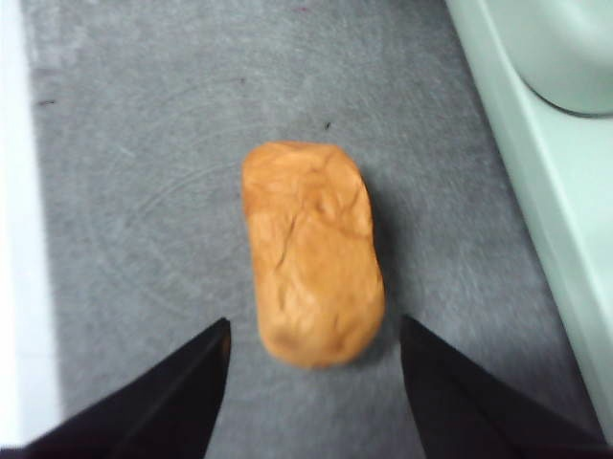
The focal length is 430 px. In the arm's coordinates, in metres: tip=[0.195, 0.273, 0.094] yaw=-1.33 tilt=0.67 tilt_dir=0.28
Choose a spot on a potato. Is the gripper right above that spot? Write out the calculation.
Potato: pixel (312, 251)
Going straight down, the gripper lands at: (318, 336)
Offset right in the image ≈ -0.002 m
Offset up in the image ≈ 0.028 m
Image right, in the arm's axes = (cos(yaw), sin(yaw)) = (cos(-1.33), sin(-1.33)) = (0.238, -0.971)
Image up, in the arm's axes = (-sin(yaw), cos(yaw)) = (0.971, 0.238)
Move = offset right × image right + offset up × image up = -0.002 × (0.238, -0.971) + 0.028 × (0.971, 0.238) = (0.027, 0.009) m
Goal = tip + move = (0.195, 0.273) + (0.027, 0.009) = (0.222, 0.282) m
Length of the move = √(0.027² + 0.009²) = 0.028 m
Lined up (within 0.02 m)? 0.028 ≥ 0.02, so no
